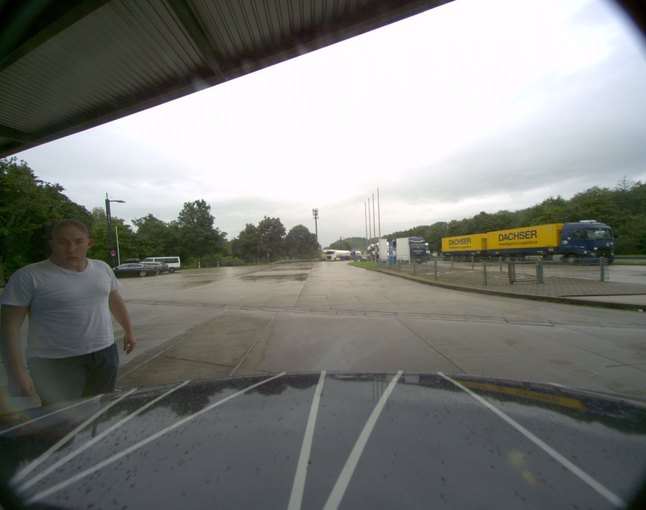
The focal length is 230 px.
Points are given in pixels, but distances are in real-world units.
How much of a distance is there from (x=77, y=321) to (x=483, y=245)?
3667 cm

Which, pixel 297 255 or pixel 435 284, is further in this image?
pixel 297 255

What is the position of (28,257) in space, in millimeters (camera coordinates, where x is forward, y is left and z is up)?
(1297, 1691, -1)

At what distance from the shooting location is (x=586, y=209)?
33796 mm

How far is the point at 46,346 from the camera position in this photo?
1366 millimetres

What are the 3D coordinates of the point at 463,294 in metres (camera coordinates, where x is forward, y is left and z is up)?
(8.67, -5.34, -1.43)

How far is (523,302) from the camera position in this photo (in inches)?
275

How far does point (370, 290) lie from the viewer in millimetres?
10379

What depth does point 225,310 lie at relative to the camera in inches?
280

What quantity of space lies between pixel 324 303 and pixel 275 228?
53.2 meters

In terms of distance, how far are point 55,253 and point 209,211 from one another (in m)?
47.3

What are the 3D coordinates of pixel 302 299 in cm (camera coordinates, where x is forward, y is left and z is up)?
(863, 82, -160)

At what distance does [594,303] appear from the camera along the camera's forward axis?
607cm

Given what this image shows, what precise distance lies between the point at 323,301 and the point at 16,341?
7.16 metres

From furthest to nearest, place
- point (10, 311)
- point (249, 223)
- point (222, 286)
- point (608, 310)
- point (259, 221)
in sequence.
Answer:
point (259, 221)
point (249, 223)
point (222, 286)
point (608, 310)
point (10, 311)

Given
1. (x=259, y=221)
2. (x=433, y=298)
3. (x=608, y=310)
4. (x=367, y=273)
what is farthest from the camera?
(x=259, y=221)

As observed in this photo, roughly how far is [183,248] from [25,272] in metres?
45.8

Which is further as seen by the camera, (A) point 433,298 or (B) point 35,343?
(A) point 433,298

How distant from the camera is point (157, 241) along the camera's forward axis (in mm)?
38493

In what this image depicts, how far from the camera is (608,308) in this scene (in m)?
5.61

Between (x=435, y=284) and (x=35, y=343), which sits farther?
(x=435, y=284)

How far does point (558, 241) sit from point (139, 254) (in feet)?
179

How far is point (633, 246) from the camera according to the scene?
98.4 feet
